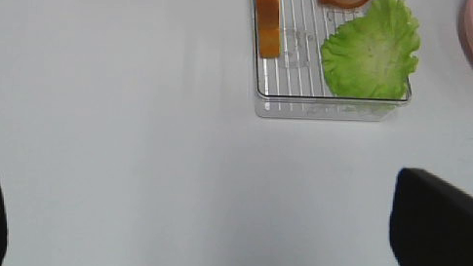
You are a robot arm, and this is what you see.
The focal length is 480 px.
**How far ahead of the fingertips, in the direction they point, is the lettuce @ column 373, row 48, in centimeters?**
34.9 centimeters

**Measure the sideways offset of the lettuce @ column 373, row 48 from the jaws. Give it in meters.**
0.176 meters to the right

